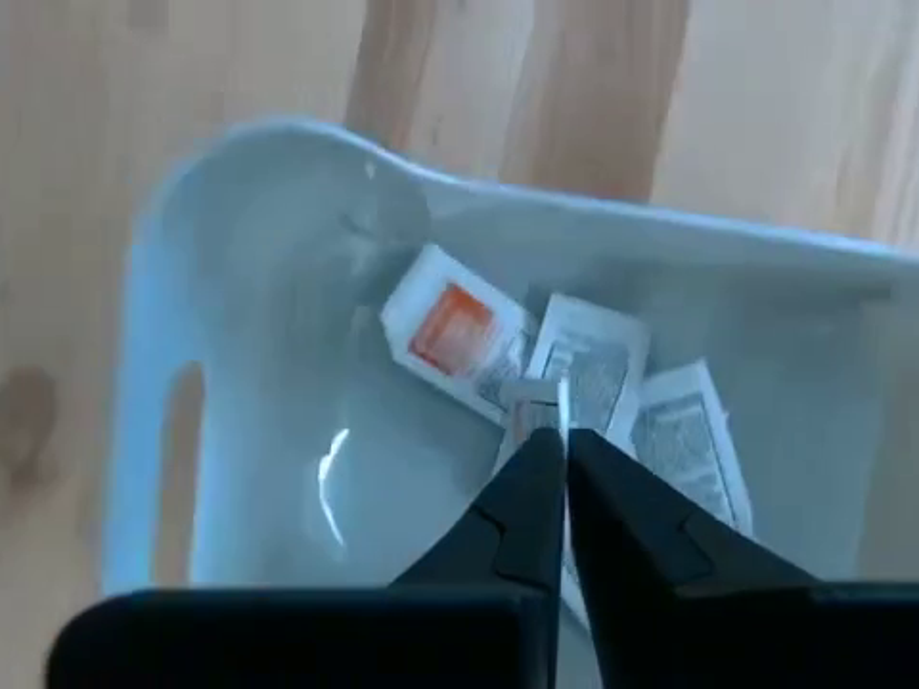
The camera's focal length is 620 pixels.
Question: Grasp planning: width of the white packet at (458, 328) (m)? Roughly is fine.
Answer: 0.04 m

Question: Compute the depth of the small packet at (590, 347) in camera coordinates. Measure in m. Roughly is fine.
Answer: 0.17 m

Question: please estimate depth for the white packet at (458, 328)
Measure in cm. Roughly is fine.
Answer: 17 cm

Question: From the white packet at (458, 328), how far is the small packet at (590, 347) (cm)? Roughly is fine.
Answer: 4 cm

